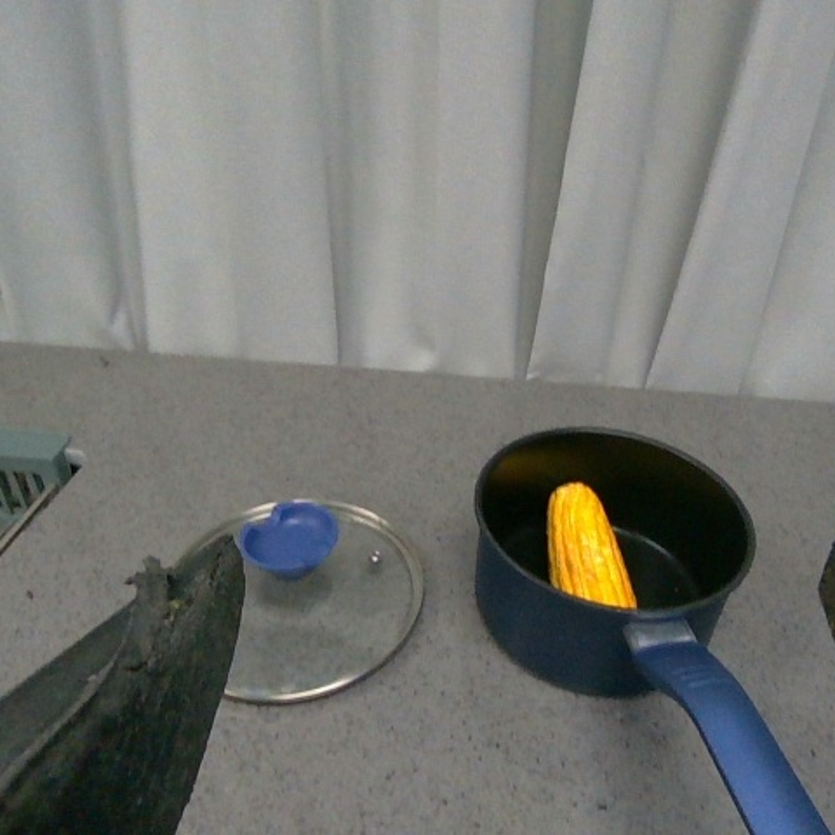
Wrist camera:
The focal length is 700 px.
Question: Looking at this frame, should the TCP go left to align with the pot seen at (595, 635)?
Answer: nope

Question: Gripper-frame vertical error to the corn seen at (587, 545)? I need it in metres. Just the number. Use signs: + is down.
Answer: 0.209

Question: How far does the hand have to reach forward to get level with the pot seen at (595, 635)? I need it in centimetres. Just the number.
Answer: 18.7

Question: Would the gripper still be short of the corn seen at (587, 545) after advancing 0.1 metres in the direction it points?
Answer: yep

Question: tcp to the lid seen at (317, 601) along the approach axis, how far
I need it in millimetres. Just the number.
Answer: 262

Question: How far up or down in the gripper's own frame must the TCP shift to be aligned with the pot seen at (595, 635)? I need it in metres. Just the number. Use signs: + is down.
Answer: 0.211

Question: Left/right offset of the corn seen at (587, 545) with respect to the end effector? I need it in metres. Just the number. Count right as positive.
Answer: 0.068

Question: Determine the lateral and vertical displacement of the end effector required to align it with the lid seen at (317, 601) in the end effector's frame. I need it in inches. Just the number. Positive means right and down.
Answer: -4.1, 10.2

